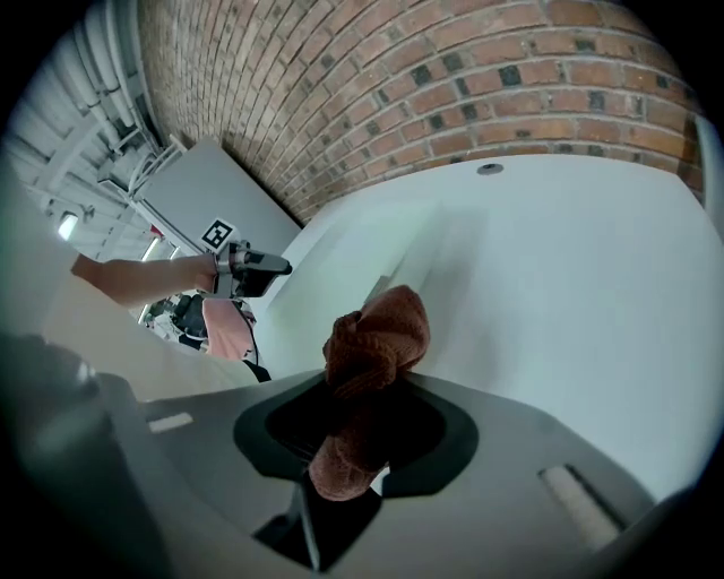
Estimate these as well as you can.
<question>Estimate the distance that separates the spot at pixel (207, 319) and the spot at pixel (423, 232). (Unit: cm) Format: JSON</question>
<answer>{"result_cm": 167.2}</answer>
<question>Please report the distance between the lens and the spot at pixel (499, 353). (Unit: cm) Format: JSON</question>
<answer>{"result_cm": 12.7}</answer>
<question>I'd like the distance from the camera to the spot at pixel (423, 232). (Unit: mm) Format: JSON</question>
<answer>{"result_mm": 277}</answer>
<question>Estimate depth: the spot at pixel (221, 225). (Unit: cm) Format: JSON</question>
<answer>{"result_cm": 27.9}</answer>
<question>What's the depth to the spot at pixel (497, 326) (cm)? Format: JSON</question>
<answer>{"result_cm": 14.0}</answer>
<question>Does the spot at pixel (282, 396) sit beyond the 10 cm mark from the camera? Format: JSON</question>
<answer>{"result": false}</answer>
